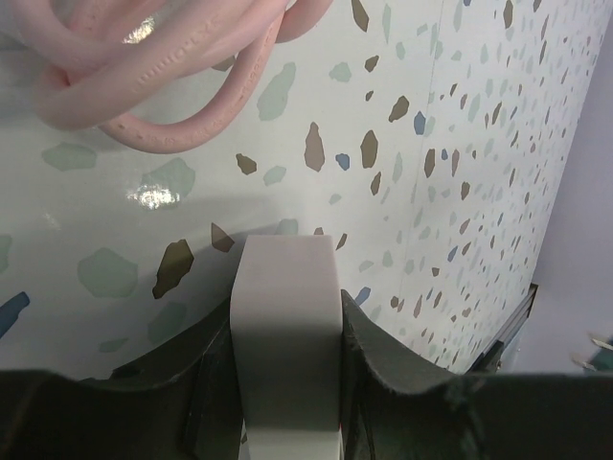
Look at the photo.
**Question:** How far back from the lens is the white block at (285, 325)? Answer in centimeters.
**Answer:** 10.1

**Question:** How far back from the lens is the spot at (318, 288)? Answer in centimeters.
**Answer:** 10.7

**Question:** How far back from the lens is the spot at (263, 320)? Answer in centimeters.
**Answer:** 10.2

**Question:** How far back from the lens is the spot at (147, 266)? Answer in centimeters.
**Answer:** 11.6

